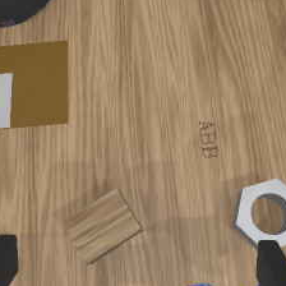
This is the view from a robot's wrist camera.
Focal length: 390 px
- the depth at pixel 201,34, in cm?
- about 24.5 centimeters
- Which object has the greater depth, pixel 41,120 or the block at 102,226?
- pixel 41,120
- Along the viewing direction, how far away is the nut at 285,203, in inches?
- about 7.9 inches
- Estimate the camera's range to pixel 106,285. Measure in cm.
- about 20.9 centimeters
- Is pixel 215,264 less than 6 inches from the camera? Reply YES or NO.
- NO
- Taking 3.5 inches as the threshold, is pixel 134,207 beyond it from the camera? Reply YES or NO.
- YES
